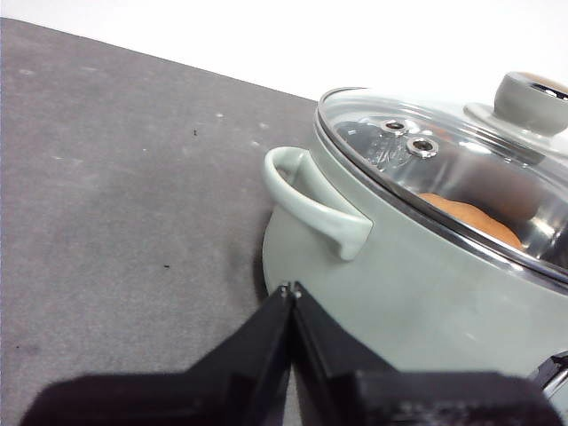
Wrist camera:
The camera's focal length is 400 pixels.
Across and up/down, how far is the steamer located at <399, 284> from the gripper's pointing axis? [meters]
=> To center the steamer located at <399, 284> on the tool axis, the gripper moves 0.05 m to the right and 0.03 m down.
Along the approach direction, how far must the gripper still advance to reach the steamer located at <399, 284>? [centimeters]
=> The approach depth from the fingertips to the steamer located at <399, 284> is about 5 cm.
